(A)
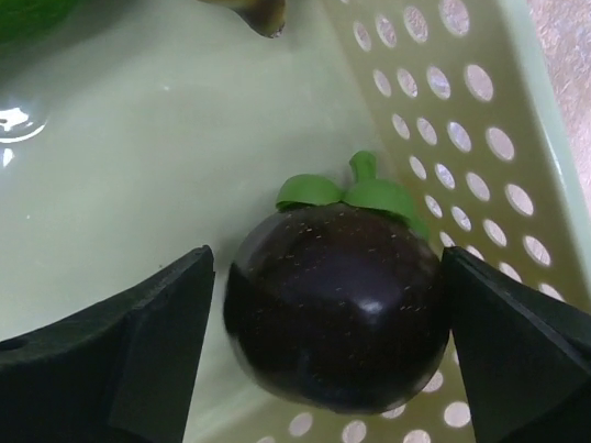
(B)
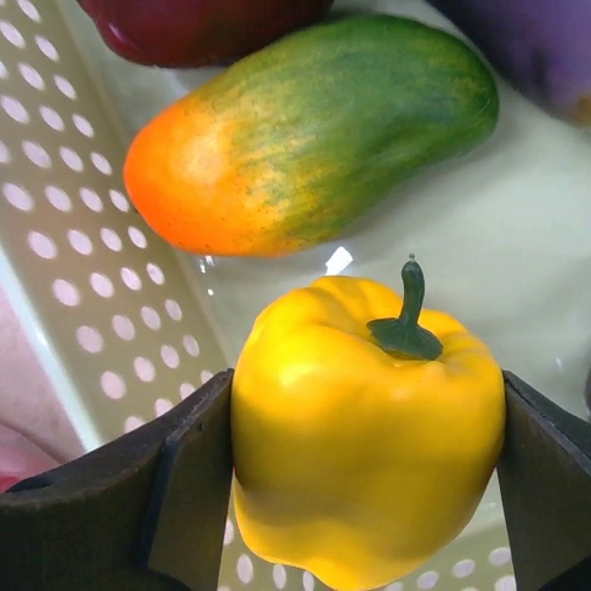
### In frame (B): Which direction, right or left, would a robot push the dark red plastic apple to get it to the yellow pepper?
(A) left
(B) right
B

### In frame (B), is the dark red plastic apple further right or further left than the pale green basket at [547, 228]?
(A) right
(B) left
B

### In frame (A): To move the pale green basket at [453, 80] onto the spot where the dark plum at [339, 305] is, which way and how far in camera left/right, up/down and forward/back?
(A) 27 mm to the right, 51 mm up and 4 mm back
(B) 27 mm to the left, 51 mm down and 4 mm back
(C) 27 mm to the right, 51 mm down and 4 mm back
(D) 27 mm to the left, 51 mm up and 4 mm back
B

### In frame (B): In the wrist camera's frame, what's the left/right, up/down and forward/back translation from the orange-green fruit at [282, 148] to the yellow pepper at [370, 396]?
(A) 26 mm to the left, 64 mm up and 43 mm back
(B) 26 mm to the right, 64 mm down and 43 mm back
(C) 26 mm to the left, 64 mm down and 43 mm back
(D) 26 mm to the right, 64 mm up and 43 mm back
B

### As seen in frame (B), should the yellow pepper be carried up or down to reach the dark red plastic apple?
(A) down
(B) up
B

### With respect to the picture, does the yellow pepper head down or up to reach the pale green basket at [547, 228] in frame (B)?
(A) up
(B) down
A

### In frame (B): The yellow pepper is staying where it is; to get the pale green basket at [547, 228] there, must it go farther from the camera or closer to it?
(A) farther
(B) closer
B

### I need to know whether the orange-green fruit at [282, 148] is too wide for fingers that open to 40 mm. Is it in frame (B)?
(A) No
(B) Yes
B

